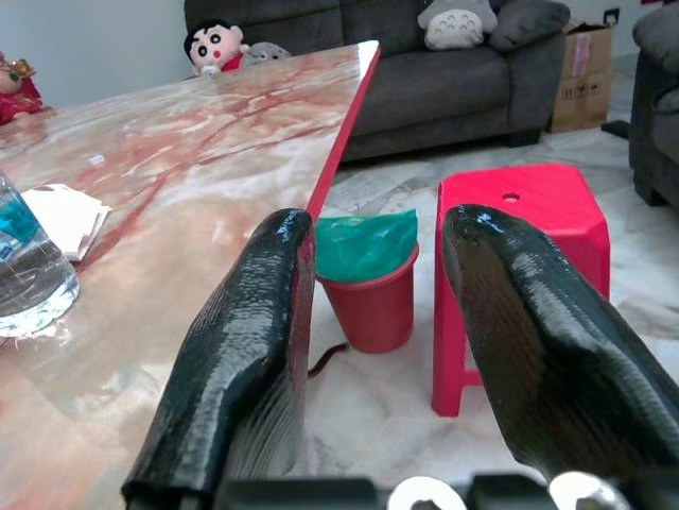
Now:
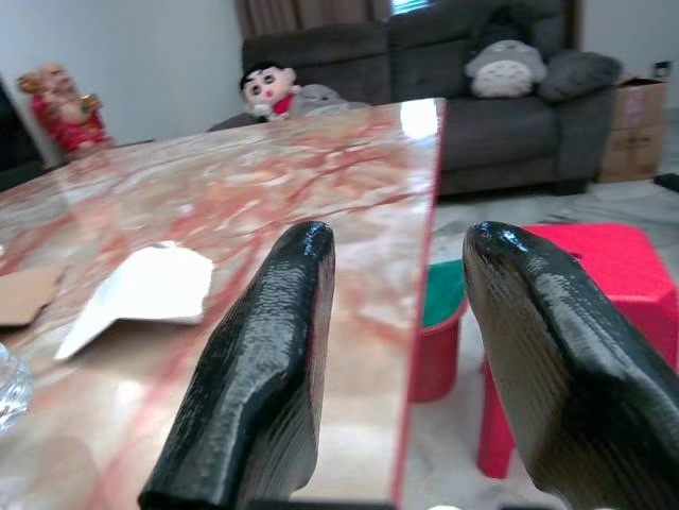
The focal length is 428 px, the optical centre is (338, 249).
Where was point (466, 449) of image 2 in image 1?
[422, 394]
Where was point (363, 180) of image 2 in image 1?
[279, 119]
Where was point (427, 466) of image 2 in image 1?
[385, 412]
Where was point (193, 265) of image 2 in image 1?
[78, 205]
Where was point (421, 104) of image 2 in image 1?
[356, 48]
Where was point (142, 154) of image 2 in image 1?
[67, 115]
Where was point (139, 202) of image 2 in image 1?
[52, 158]
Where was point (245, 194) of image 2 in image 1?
[160, 142]
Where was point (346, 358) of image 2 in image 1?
[218, 277]
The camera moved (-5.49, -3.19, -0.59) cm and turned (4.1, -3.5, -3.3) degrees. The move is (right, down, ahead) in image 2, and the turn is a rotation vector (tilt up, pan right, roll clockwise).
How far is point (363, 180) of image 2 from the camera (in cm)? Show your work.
Same point in image 1: (279, 119)
Lens distortion: small
Without the rotation = (279, 119) rotated by (-4.1, 3.5, 3.3) degrees = (313, 150)
Disparity in x = 313 - 363 = -50 px
Pixels from centre = 313 - 338 = -25 px
Depth = (focal length × move right - pixels from centre × move ahead) / disparity = (428 × (-5.49) - (-25) × (-0.59)) / (-50) = (-2349.72 - 14.75) / (-50) = -2364.47 / (-50) = 47.3 cm
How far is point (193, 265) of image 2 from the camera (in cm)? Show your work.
Same point in image 1: (78, 205)
Lens distortion: small
Without the rotation = (78, 205) rotated by (-4.1, 3.5, 3.3) degrees = (116, 223)
Disparity in x = 116 - 193 = -77 px
Pixels from centre = 116 - 338 = -222 px
Depth = (focal length × move right - pixels from centre × move ahead) / disparity = (428 × (-5.49) - (-222) × (-0.59)) / (-77) = (-2349.72 - 130.98) / (-77) = -2480.7 / (-77) = 32.2 cm
